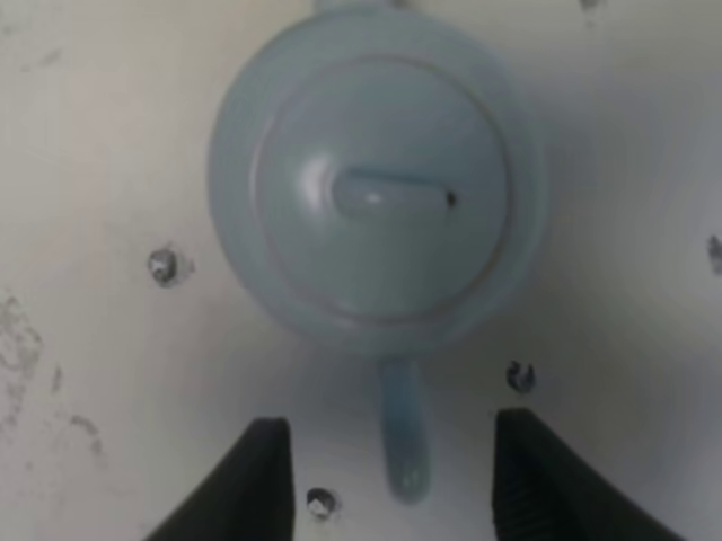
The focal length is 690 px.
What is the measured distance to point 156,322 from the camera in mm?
196

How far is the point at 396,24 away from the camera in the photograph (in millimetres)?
185

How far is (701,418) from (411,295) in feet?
0.330

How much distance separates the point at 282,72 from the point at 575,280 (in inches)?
4.06

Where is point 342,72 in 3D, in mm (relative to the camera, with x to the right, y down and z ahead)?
(-6, -54, 185)

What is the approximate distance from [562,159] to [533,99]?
0.019 m

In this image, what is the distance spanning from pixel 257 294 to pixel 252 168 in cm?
3.6

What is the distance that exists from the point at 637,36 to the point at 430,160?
0.219 feet

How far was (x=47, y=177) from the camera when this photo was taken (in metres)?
0.186

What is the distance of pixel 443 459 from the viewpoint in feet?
0.693

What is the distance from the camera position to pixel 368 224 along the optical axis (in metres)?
0.191

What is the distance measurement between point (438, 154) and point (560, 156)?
0.119ft

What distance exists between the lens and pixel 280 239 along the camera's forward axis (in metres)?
0.193

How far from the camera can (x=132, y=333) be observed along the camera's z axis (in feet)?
0.643

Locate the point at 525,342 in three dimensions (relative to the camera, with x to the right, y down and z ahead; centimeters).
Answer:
(4.8, 2.1, 20.6)

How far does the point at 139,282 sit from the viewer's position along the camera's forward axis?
193 mm

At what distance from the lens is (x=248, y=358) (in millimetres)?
200

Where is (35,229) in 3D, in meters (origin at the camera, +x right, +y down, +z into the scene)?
(-0.089, -0.012, 0.188)
